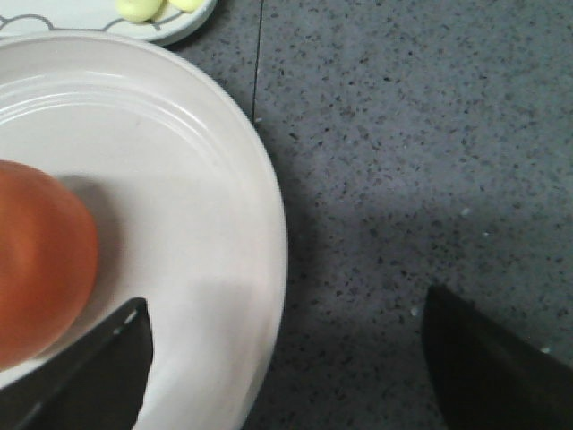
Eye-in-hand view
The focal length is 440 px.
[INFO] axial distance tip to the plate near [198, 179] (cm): 7.0
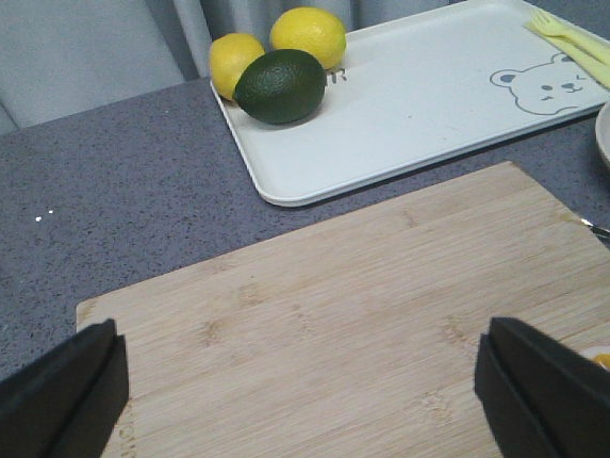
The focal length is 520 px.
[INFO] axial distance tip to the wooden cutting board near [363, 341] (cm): 16.0
